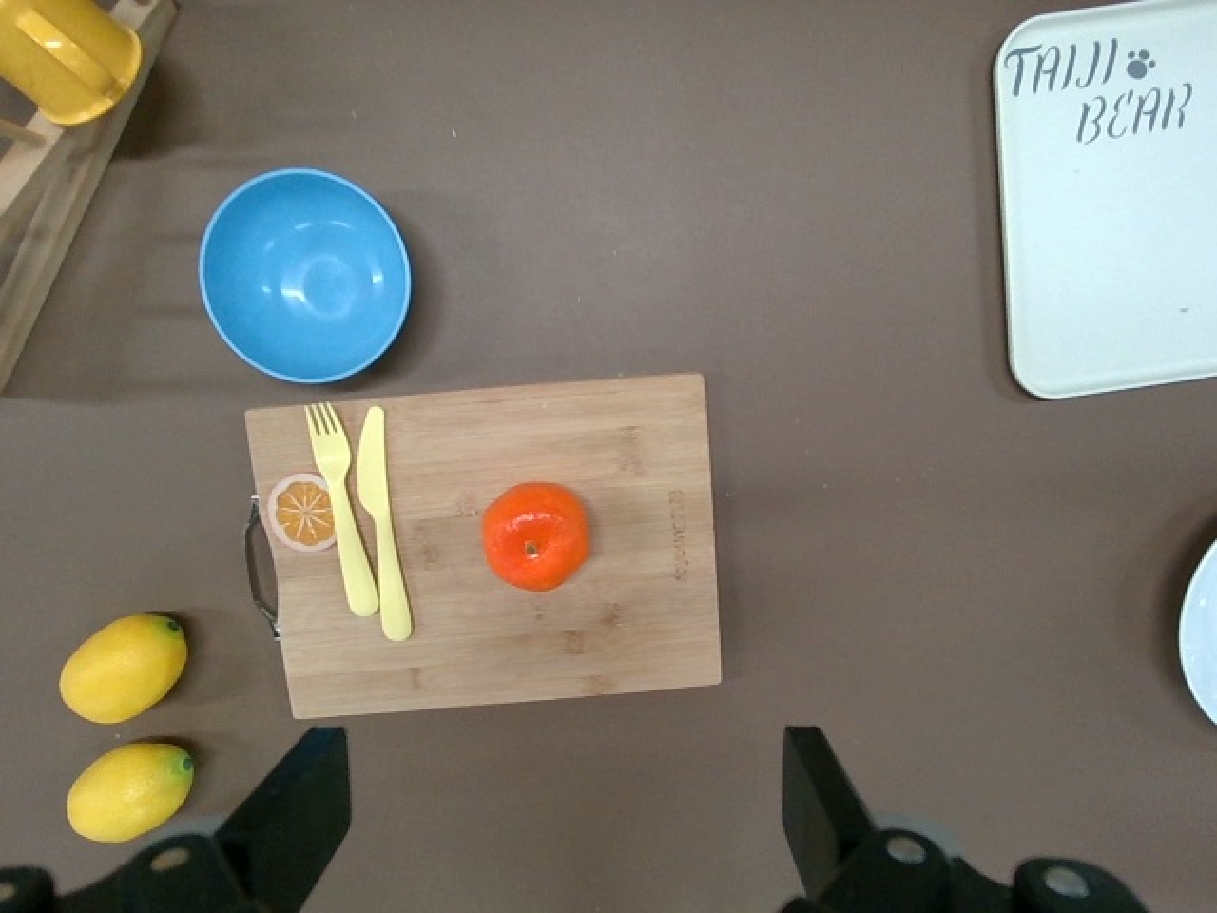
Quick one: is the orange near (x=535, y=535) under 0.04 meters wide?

no

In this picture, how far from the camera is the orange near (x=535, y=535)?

48.6 centimeters

